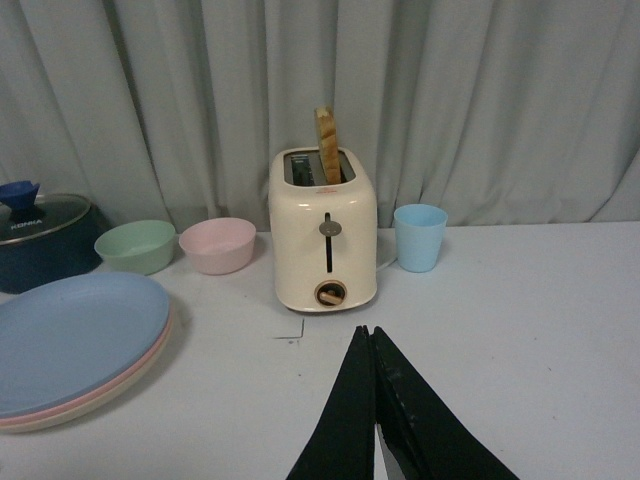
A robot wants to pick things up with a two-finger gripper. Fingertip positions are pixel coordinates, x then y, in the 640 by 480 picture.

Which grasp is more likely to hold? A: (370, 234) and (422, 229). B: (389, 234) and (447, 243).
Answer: B

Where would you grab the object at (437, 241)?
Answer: [[389, 241], [452, 241]]

